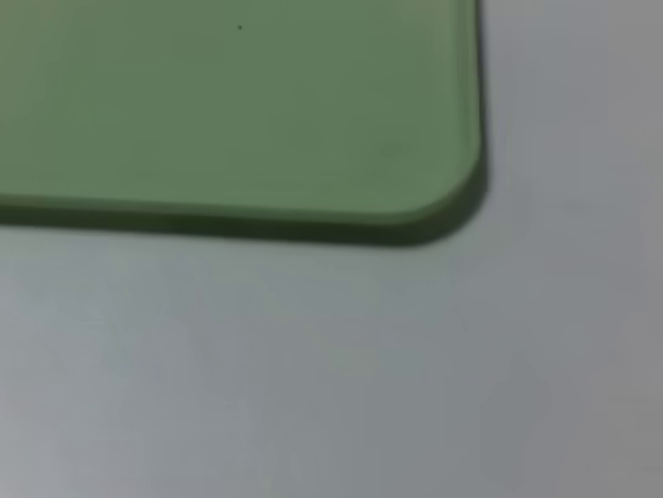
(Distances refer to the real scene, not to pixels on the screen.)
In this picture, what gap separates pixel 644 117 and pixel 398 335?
12.0cm

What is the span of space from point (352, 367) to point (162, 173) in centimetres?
9.2

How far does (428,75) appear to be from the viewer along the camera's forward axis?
43.2 cm

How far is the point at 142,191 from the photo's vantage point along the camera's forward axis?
400 mm

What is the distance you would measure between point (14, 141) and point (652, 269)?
0.700ft

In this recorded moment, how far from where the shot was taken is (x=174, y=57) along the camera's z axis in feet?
1.406

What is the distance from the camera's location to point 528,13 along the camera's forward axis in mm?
449

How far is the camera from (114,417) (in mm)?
362

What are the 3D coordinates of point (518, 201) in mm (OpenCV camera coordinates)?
(61, -16, 410)

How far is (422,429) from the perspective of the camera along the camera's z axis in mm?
368

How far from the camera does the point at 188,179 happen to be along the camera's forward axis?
404 mm

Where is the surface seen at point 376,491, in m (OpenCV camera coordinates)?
(0.013, 0.070, 0.358)

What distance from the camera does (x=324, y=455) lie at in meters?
0.362

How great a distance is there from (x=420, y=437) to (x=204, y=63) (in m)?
0.154

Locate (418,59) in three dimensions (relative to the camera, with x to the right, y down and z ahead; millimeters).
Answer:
(31, -68, 436)

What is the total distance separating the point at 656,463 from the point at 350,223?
0.116m

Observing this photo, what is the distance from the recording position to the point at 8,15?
0.432 m

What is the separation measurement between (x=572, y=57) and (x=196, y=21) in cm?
13.4
